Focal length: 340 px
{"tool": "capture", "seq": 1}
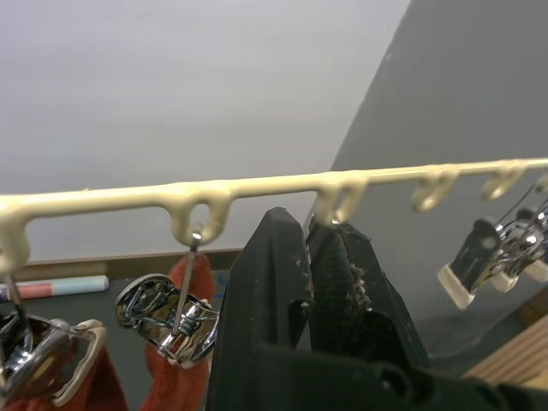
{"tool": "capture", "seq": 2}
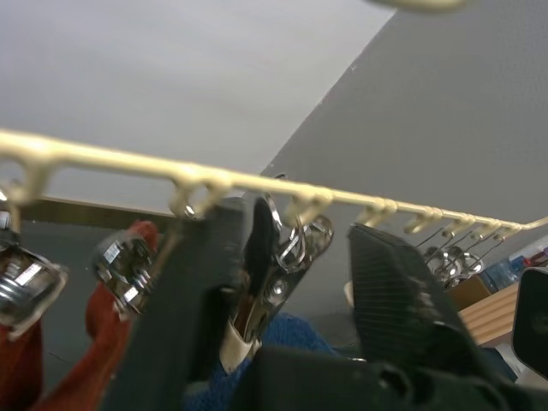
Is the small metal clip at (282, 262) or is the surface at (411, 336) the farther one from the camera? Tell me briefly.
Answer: Probably the small metal clip at (282, 262).
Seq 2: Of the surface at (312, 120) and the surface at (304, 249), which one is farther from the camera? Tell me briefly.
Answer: Looks like the surface at (312, 120).
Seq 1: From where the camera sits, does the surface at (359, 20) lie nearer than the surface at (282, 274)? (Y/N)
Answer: N
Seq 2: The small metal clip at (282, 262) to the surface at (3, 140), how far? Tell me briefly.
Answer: Close to 6.8 centimetres.
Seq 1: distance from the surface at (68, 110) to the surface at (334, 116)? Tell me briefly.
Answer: Just about 45.4 centimetres.
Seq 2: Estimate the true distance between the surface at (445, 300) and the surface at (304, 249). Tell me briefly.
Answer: approx 4.1 centimetres
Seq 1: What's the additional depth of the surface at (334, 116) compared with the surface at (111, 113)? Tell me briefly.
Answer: 15.2 centimetres behind.
